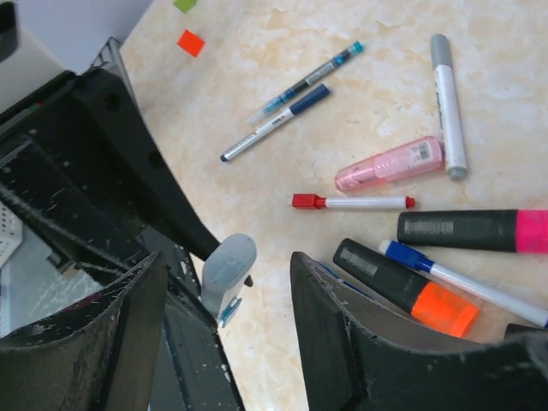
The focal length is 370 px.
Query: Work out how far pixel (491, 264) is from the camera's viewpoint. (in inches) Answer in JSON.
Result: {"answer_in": 10.0}
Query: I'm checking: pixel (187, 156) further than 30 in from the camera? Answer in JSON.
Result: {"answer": false}
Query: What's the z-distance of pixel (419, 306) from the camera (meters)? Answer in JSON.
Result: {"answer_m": 0.257}
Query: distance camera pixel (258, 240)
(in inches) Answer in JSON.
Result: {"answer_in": 14.7}
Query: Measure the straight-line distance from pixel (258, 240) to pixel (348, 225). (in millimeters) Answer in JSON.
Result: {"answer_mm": 96}
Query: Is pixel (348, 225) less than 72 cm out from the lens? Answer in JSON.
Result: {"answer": true}
